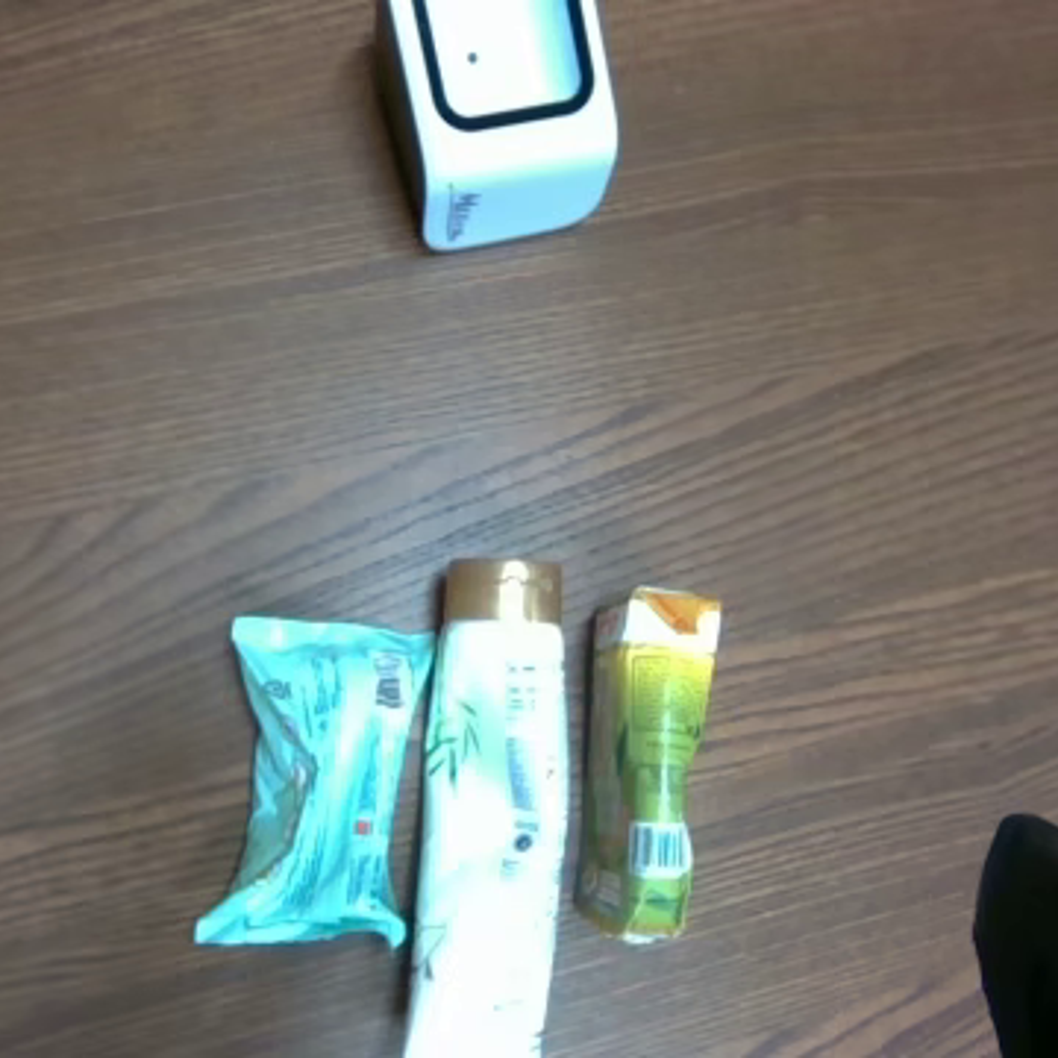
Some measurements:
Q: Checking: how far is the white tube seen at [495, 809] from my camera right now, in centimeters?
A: Maybe 36.8 cm.
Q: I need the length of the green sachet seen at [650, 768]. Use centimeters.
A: It comes to about 13.5 cm.
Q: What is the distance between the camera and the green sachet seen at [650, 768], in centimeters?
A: About 36.4 cm.
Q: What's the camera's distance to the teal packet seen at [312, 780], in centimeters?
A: That's 37.4 cm.
